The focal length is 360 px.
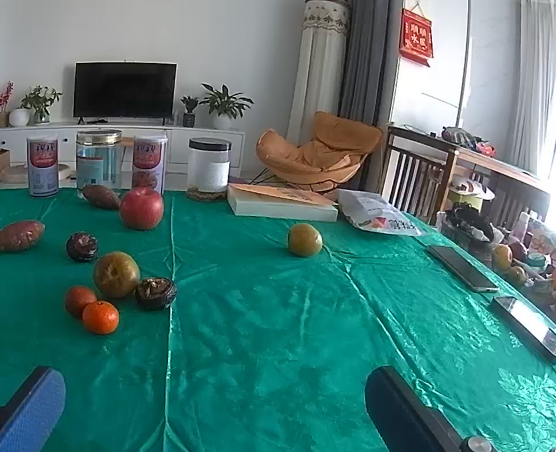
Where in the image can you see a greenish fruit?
(305, 240)

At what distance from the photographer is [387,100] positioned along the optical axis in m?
3.00

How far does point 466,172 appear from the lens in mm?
2542

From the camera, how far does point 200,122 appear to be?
11.225 feet

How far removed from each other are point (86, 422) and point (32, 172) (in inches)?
23.70

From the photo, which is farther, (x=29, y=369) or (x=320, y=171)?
(x=320, y=171)

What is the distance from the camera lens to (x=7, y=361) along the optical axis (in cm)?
23.3

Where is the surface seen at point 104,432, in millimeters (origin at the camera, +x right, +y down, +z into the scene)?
(-123, 152, 206)

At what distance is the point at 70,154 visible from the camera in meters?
2.54

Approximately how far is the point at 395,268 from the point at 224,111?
317.5 centimetres

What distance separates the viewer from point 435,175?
2436 mm

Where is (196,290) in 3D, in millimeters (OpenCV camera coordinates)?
(-101, 79, 426)

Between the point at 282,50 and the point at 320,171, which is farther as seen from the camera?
the point at 282,50

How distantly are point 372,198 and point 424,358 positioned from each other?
0.49 metres

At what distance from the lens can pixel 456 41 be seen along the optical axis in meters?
3.03

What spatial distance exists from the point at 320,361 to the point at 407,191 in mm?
2476

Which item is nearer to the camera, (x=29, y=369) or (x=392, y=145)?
(x=29, y=369)

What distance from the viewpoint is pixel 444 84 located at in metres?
3.10
